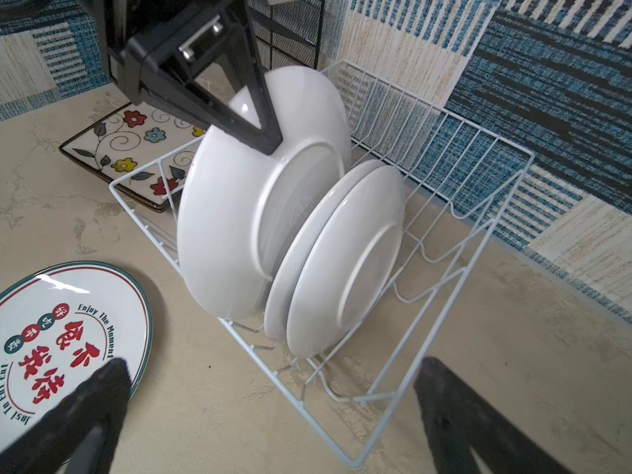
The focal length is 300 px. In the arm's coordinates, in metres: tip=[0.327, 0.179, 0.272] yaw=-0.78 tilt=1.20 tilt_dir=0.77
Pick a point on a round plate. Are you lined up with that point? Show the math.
Round plate: at (230, 232)
Where the gripper would land if lowered straight down: (255, 460)
Offset right in the picture: about -0.026 m
Offset up in the picture: about 0.091 m
Picture right, in the arm's axes = (cos(yaw), sin(yaw)) = (cos(-0.78), sin(-0.78)) = (0.711, -0.703)
Picture up, in the arm's axes = (-sin(yaw), cos(yaw)) = (0.703, 0.711)
Move = offset right * picture right + offset up * picture up = -0.026 * (0.711, -0.703) + 0.091 * (0.703, 0.711) = (0.045, 0.083) m
Target = tip + move = (0.327, 0.179) + (0.045, 0.083) = (0.372, 0.262) m
Length of the move = sqrt(0.045^2 + 0.083^2) = 0.094 m
Lined up (within 0.02 m)? 0.094 >= 0.02, so no
